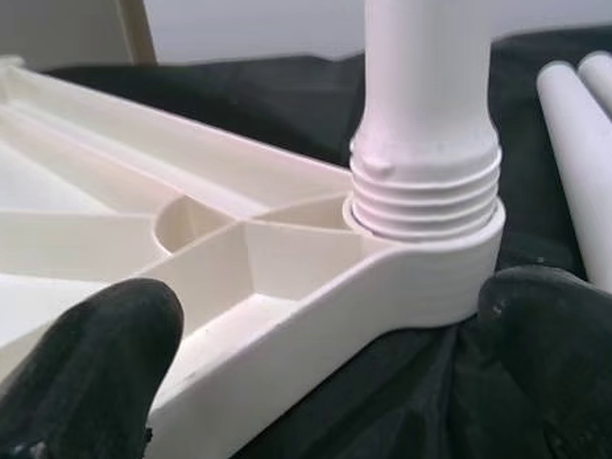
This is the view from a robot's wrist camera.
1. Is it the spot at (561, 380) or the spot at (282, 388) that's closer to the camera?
the spot at (561, 380)
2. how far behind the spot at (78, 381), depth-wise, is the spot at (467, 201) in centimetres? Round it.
9 cm
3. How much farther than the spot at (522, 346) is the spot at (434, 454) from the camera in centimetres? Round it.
4 cm
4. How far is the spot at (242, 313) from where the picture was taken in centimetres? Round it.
18 cm
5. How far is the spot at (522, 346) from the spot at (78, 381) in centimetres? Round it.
7 cm
